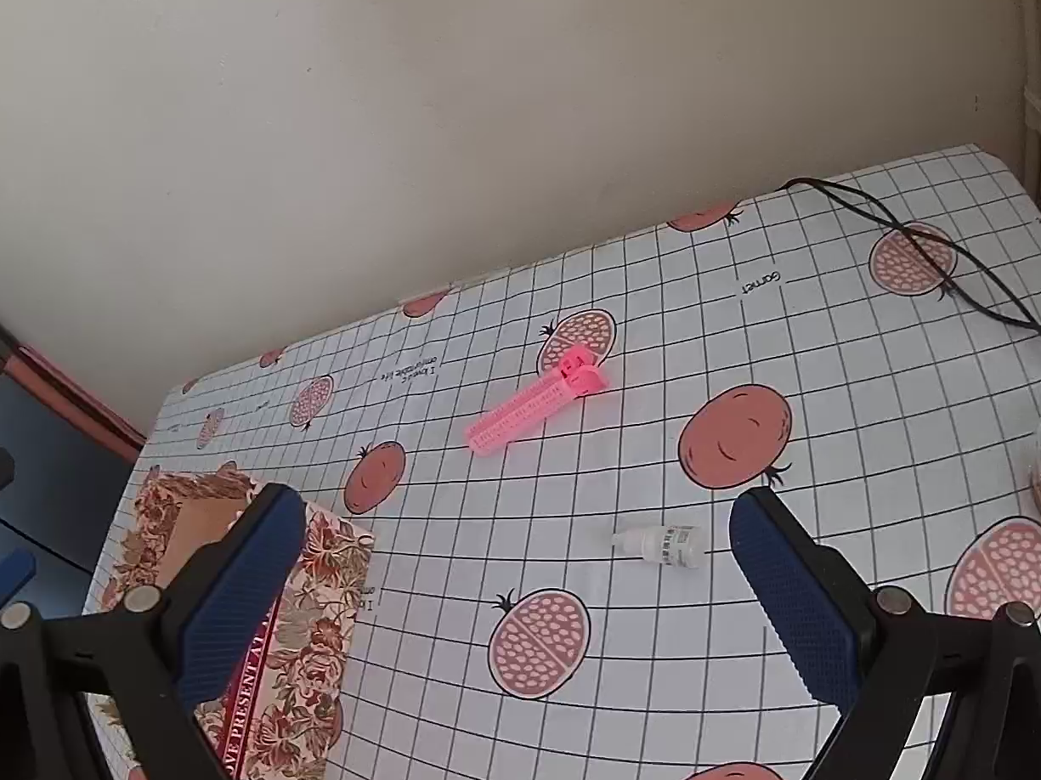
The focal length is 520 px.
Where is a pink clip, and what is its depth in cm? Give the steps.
Position in the image: (576, 375)
Edge pixels: (465, 437), (596, 363)
Apparent size = sqrt((596 - 465)**2 + (437 - 363)**2) = 150 px
Physical size ~ 10.7 cm
Distance = focal length * physical size / apparent size = 520 * 10.7 / 150 = 37.1 cm
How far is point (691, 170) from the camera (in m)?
0.444
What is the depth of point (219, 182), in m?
0.545
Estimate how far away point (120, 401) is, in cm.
129.5
